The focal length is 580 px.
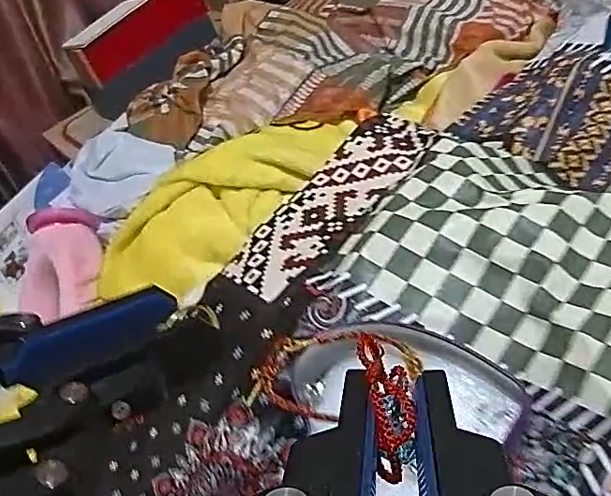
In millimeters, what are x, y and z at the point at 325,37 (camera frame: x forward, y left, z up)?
(830, -25, 315)

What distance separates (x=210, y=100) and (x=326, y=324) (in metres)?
0.574

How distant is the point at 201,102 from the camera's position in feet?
2.558

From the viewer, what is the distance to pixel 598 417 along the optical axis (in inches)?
8.10

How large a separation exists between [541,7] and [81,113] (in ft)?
3.169

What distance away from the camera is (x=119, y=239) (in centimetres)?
48.1

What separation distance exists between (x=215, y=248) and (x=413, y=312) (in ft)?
0.646

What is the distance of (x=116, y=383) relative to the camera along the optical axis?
0.136m

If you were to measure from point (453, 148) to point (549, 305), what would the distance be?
0.416ft

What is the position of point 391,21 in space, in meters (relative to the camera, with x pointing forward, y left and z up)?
(0.875, -0.131, 0.364)

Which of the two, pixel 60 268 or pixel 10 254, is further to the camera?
pixel 10 254

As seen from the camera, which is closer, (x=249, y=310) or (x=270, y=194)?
(x=249, y=310)

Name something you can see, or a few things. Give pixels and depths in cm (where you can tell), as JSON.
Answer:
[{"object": "red braided bracelet", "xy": [389, 410]}, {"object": "silver tray", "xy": [485, 401], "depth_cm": 21.4}]

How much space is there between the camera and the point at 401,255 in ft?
0.943

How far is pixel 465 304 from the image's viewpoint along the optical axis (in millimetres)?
270

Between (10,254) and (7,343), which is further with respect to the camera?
(10,254)

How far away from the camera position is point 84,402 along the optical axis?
124 mm

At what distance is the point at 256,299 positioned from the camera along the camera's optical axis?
0.318 metres
